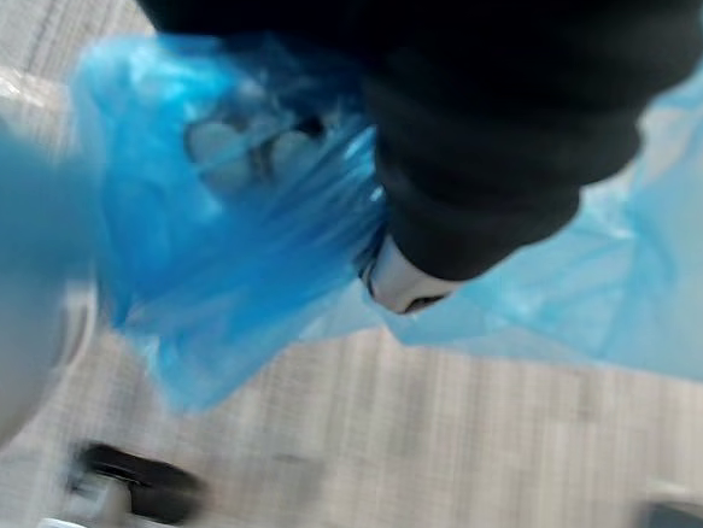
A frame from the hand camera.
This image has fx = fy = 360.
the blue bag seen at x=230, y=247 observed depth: 94 mm
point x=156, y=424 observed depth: 510 mm
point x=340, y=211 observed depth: 84 mm
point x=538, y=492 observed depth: 750 mm
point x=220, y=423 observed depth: 540 mm
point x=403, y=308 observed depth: 94 mm
